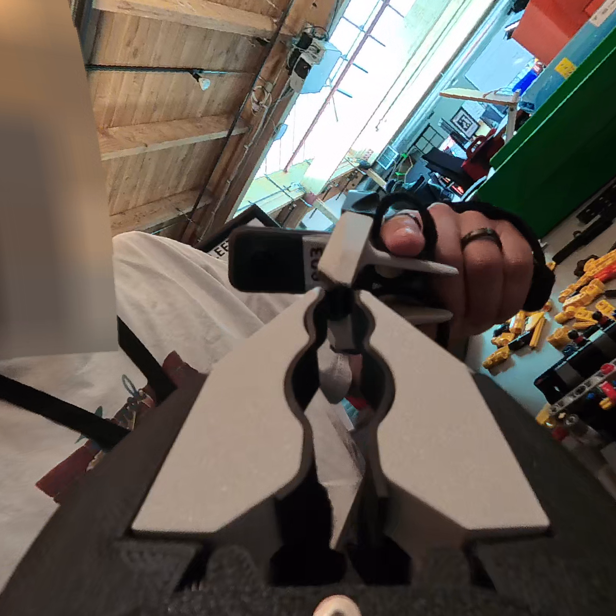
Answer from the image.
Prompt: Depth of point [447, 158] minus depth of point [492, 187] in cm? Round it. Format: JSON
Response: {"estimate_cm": 282}

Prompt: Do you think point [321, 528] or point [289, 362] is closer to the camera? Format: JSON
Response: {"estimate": "point [289, 362]"}

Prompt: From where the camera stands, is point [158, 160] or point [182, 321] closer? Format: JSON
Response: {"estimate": "point [182, 321]"}

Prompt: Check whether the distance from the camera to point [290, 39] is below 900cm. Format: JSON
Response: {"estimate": true}

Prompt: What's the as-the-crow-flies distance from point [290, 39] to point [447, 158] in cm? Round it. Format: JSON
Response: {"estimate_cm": 278}

